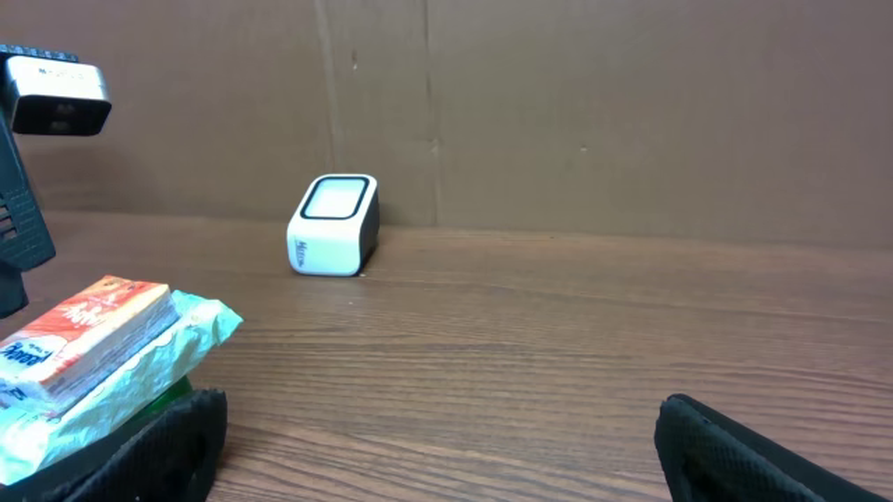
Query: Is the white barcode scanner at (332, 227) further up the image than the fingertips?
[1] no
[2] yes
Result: 2
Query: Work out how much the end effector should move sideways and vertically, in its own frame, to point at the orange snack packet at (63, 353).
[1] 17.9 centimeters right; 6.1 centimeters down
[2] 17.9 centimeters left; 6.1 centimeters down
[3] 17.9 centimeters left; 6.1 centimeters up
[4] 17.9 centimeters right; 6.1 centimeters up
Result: 2
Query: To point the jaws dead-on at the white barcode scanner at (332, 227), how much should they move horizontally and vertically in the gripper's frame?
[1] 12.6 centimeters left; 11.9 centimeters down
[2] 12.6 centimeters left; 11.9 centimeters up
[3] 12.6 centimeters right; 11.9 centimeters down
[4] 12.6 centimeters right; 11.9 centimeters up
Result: 1
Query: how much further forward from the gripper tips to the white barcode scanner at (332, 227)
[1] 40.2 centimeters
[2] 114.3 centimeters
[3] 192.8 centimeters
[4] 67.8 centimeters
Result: 1
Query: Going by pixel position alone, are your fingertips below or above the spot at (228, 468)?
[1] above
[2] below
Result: 1
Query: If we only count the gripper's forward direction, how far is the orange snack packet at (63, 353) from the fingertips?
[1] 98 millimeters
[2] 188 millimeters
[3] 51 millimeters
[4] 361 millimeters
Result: 1
